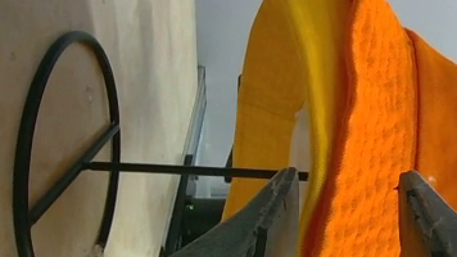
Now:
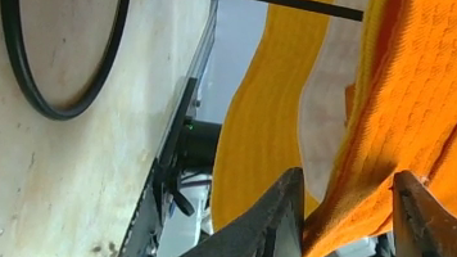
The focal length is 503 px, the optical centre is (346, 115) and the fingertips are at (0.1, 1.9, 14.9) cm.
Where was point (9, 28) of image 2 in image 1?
[22, 247]
